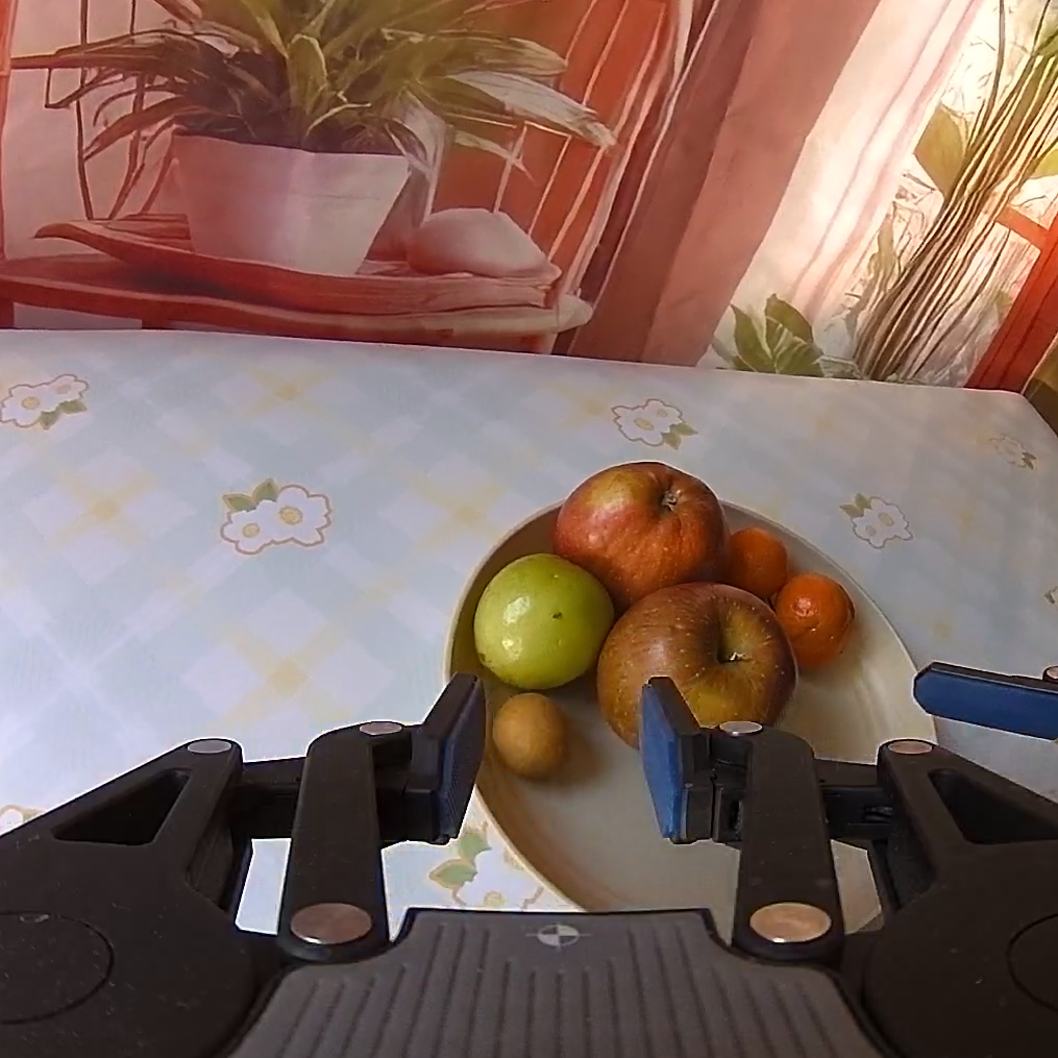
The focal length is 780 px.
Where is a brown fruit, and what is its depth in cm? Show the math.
Location: (532, 735)
Edge pixels: (524, 778), (536, 693)
Size in the image = √((536 − 524)² + (778 − 693)²) = 86 px
Real size ≈ 2.8 cm
Depth = focal length × real size ÷ size in the image = 780 × 2.8 ÷ 86 = 25.4 cm
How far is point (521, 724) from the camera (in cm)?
24.2
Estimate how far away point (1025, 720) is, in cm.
21.1
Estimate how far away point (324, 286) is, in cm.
46.6
